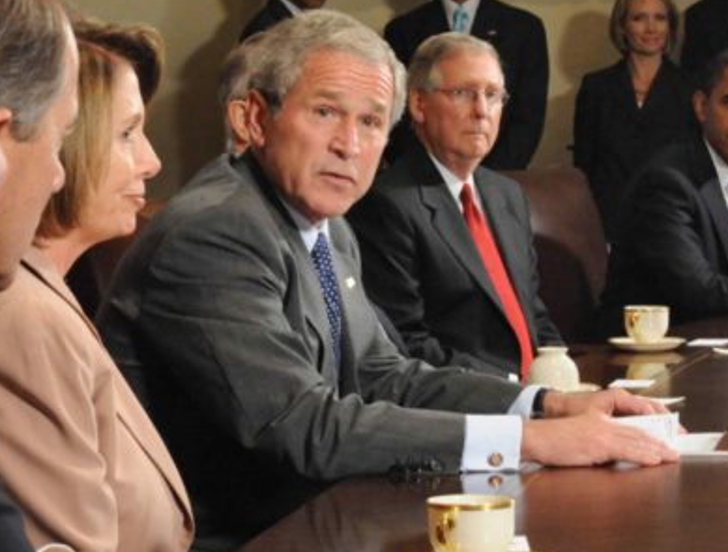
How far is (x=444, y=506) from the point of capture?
2176 mm

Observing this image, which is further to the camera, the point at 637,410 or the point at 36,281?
the point at 637,410

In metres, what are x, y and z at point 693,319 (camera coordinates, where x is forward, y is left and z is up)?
(5.96, -0.94, -0.12)

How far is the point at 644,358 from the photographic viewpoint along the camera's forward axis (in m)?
4.50

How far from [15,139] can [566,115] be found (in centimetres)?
723

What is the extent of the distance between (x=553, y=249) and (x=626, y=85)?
7.78 ft

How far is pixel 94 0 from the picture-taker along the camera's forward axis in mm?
9071

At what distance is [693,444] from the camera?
3095mm

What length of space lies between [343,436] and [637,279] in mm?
3279

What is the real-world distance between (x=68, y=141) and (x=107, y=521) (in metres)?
0.62

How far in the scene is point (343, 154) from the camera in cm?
347

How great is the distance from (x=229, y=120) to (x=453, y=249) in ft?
4.74

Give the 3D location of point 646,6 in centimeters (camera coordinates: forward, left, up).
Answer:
(839, -114, 109)

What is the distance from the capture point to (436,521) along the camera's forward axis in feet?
7.13

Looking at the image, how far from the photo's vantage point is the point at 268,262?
128 inches

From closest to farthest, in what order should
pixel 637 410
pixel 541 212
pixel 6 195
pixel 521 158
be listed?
pixel 6 195, pixel 637 410, pixel 541 212, pixel 521 158

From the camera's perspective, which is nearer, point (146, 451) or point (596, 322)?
point (146, 451)

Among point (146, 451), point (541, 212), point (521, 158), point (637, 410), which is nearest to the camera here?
point (146, 451)

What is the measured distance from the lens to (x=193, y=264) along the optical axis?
3179 mm

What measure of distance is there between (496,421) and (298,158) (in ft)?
2.39

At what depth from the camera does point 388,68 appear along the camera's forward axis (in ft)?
12.0

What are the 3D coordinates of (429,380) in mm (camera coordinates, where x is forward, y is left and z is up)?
(3658, -115, -184)

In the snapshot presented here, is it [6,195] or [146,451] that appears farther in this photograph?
[146,451]
